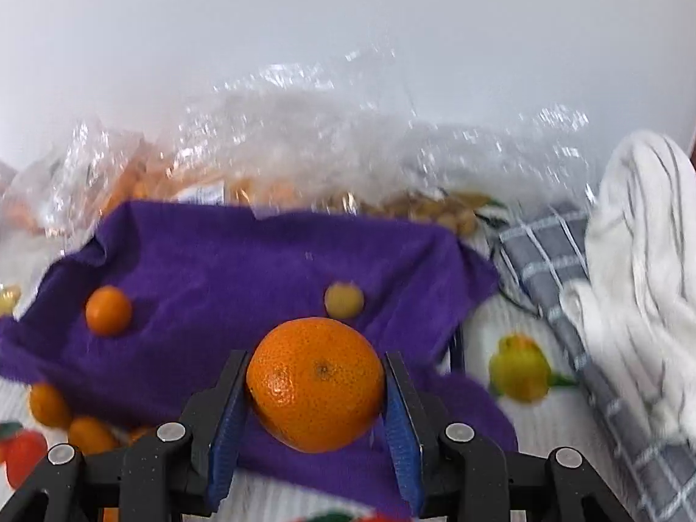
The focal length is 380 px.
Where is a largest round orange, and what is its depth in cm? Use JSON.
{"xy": [315, 377], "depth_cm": 9.5}
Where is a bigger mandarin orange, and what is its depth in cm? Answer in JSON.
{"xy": [109, 306], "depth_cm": 25.6}
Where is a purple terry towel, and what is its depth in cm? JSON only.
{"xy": [210, 278], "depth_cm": 31.2}
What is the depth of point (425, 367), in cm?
22.7
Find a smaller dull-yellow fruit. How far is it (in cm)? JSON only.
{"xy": [343, 298], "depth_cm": 26.3}
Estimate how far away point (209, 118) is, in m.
0.364
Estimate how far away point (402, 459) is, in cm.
7.9
